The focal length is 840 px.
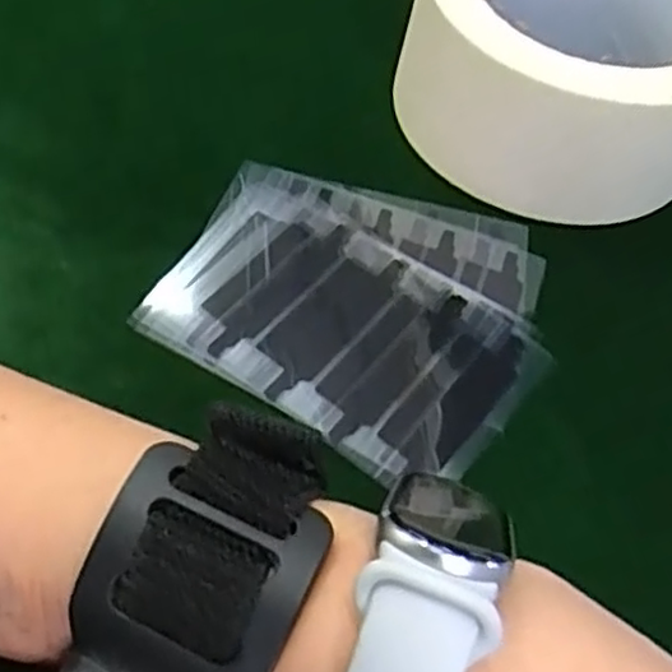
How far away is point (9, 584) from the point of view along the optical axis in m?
0.146

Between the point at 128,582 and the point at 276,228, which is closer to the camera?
the point at 128,582

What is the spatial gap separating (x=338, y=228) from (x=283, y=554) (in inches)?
6.14

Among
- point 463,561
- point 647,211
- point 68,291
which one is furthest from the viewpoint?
point 647,211

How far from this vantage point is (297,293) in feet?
0.846

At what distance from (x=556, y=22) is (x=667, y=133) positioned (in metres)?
0.074

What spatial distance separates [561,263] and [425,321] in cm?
5.6

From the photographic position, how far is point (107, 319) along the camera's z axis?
0.792 ft

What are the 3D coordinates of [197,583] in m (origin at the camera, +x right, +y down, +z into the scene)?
(-0.023, 0.040, 0.134)

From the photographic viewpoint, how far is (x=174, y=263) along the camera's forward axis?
0.257 meters

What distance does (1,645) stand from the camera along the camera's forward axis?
15.7 centimetres

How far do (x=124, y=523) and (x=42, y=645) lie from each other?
0.038 m

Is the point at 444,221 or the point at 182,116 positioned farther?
the point at 182,116

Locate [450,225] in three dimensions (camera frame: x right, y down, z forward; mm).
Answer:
(38, -37, 286)

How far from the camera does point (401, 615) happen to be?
12.7 centimetres

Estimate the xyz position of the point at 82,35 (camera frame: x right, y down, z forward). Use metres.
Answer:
(-0.104, -0.124, 0.335)

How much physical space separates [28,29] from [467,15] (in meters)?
0.181

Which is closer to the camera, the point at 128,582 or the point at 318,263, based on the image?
the point at 128,582

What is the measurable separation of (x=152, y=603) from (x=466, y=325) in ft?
0.495

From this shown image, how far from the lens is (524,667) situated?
131 millimetres

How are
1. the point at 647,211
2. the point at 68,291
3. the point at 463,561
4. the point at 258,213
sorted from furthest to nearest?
the point at 647,211
the point at 258,213
the point at 68,291
the point at 463,561

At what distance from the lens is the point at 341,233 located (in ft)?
0.908

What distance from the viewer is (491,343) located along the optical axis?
25.8 centimetres
